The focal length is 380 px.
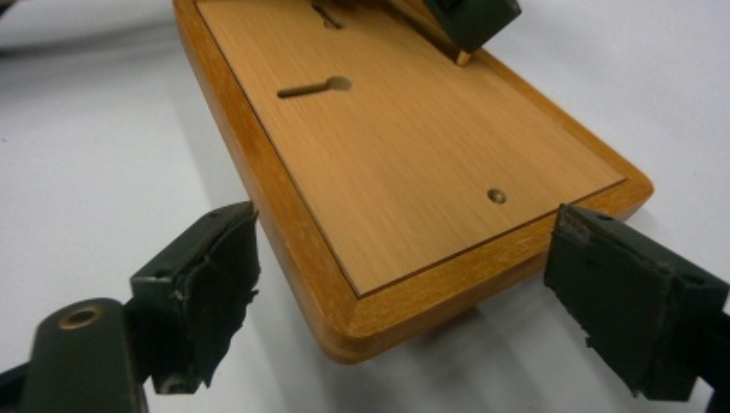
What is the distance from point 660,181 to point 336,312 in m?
0.141

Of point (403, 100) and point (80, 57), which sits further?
point (80, 57)

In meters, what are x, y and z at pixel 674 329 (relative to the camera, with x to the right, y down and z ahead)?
(0.046, 0.018, 0.055)

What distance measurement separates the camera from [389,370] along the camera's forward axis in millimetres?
116

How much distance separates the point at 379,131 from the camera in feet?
0.439

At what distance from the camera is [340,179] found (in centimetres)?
11.7

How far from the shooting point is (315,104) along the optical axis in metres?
0.145

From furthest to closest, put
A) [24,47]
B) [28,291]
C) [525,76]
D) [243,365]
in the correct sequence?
[24,47] > [525,76] > [28,291] > [243,365]

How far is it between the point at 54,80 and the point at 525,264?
0.875 ft

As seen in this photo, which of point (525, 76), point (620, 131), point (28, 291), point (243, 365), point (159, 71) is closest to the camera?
point (243, 365)

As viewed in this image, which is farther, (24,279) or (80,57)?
(80,57)

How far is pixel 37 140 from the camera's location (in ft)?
0.614

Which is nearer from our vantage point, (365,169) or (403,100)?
(365,169)

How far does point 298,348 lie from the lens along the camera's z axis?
12.1 centimetres

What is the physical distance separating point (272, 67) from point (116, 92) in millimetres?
108

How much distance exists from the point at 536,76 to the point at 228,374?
0.190m

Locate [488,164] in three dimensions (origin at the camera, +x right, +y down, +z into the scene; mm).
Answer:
(43, -14, 129)

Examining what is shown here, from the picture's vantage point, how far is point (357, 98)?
14.7 centimetres

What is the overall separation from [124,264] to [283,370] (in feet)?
0.255

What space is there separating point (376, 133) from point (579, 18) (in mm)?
166

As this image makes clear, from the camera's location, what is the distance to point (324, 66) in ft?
0.531

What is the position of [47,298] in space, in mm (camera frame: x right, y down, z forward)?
(-117, 34, 137)

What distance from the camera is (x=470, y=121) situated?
0.142 metres
